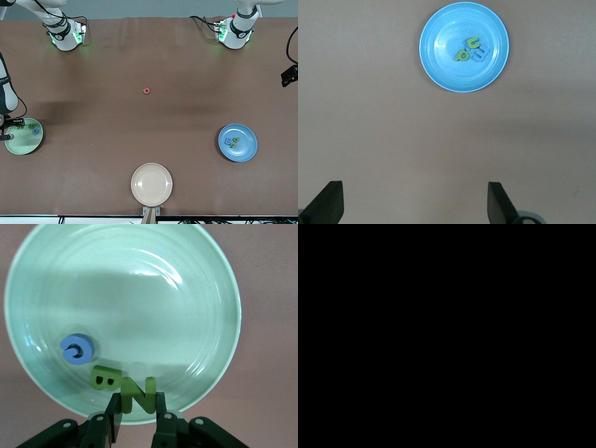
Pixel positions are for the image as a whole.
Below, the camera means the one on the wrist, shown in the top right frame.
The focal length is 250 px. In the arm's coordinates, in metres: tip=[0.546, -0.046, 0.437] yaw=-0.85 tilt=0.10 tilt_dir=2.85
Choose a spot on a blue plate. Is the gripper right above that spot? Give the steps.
Blue plate: at (438, 71)
Where the gripper would land: (442, 102)
Gap right in the image ≈ -0.008 m
Gap up in the image ≈ 0.074 m
Image right, in the arm's axes = (cos(yaw), sin(yaw)) = (cos(-0.85), sin(-0.85)) = (0.660, -0.751)
Image up, in the arm's axes = (-sin(yaw), cos(yaw)) = (0.751, 0.660)
Move = gap right × image right + gap up × image up = -0.008 × (0.660, -0.751) + 0.074 × (0.751, 0.660) = (0.050, 0.055) m
New position = tip + move = (0.546, -0.046) + (0.050, 0.055) = (0.596, 0.009) m
Length of the move = √(0.050² + 0.055²) = 0.074 m
Lined up (within 0.02 m)? 0.074 ≥ 0.02, so no
